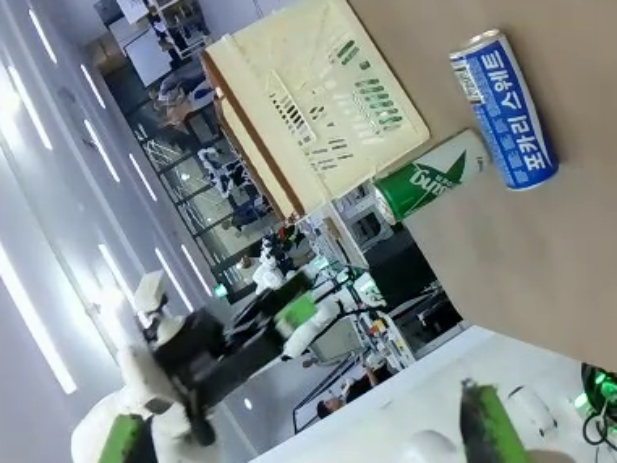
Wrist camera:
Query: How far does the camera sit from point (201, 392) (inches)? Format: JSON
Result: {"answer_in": 22.5}
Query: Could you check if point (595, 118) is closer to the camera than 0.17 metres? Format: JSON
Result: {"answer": false}
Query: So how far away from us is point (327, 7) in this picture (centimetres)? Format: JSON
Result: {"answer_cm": 73.4}
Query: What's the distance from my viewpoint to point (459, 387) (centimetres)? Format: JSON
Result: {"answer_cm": 193.4}
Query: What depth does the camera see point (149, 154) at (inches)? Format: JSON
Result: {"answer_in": 230.2}
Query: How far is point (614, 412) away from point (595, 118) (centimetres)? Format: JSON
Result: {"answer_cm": 63.1}
